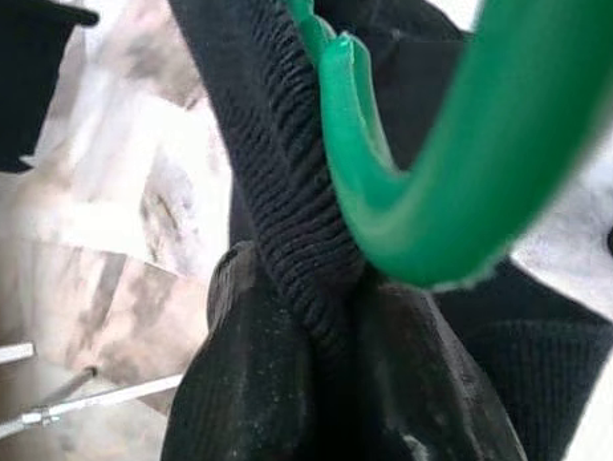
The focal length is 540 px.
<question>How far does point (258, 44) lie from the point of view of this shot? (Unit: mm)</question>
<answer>74 mm or so.</answer>
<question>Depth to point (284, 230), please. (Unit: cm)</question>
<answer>Approximately 7 cm.</answer>
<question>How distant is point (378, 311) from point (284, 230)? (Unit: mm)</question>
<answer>It's about 15 mm.</answer>
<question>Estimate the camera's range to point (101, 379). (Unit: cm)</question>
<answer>That's 124 cm.</answer>
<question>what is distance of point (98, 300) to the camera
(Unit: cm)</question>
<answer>About 124 cm from the camera.</answer>
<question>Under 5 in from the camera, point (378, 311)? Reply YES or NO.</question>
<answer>YES</answer>
